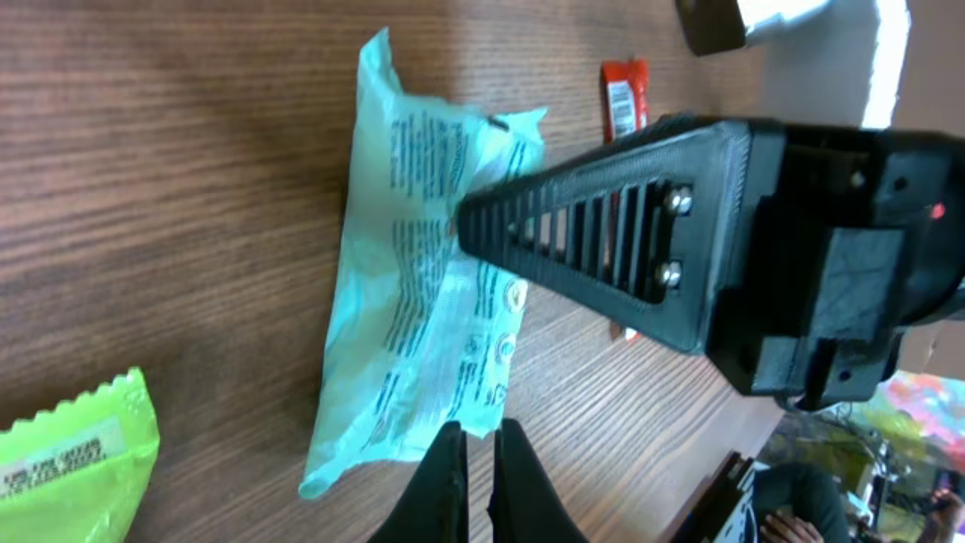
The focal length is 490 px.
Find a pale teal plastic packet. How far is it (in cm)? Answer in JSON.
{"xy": [427, 311], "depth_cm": 15.2}
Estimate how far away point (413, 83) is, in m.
0.165
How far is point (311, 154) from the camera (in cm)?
14.5
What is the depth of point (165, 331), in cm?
12.5
